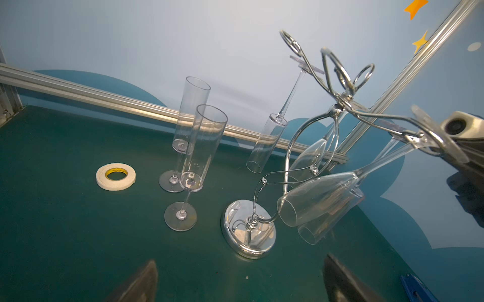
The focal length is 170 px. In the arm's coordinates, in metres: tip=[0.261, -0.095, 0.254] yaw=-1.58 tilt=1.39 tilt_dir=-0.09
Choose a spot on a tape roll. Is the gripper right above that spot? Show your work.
Tape roll: pixel (115, 176)
Spot straight below the gripper: below the picture
Error right in the picture ≈ -0.191 m
Error up in the picture ≈ 0.248 m
Picture right, in the arm's axes = (cos(yaw), sin(yaw)) = (cos(-1.58), sin(-1.58)) = (-0.009, -1.000)
Picture up, in the arm's axes = (-sin(yaw), cos(yaw)) = (1.000, -0.009)
Move = error right · picture right + error up · picture up = -0.191 · (-0.009, -1.000) + 0.248 · (1.000, -0.009) = (0.250, 0.189) m
New position = tip + move = (0.261, -0.095) + (0.250, 0.189) = (0.511, 0.094) m
Length of the move = √(0.250² + 0.189²) = 0.313 m
Lined up (within 0.02 m)? 0.313 ≥ 0.02, so no
